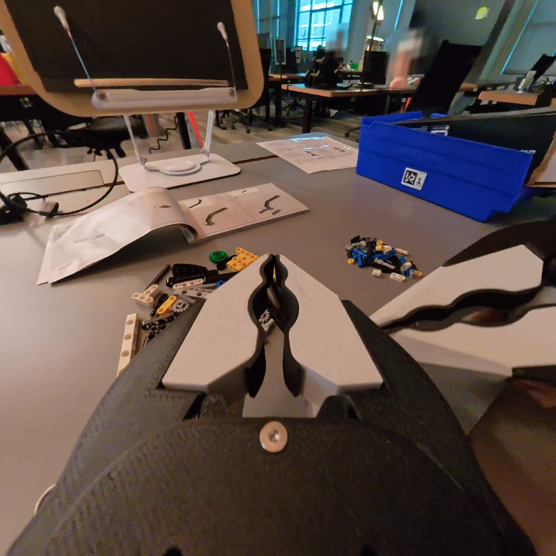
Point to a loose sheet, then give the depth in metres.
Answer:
[313,153], 0.627 metres

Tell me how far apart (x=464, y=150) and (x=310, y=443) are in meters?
0.46

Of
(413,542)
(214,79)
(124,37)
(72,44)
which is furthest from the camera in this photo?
(214,79)

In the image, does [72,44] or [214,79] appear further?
[214,79]

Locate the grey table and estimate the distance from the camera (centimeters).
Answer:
[75, 331], 20.9 centimeters

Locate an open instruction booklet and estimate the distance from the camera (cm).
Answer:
(168, 216), 29.2 cm

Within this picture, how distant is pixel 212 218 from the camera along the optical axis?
351 millimetres

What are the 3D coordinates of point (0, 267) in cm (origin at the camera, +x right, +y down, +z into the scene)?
(-32.0, -1.2, 26.8)

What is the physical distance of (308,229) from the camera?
0.34m

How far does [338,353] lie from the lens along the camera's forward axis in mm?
73

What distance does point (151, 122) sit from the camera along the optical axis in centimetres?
345.0

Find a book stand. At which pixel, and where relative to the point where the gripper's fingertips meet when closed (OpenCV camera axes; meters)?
(177, 168), offset (-0.209, -0.213, 0.333)

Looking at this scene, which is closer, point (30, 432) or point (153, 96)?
point (30, 432)

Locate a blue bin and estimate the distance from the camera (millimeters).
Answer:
(445,168), 376 millimeters

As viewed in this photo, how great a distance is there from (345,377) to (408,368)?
1.9 centimetres

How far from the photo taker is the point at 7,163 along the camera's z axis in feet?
8.06

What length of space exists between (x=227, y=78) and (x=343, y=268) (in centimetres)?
37.7

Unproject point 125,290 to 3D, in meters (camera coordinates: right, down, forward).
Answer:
(-0.162, 0.013, 0.247)

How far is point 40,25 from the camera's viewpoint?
11.17 inches

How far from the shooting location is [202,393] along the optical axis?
6.3 centimetres

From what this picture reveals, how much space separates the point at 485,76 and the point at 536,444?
737.9 centimetres

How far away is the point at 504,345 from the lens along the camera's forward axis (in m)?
0.10
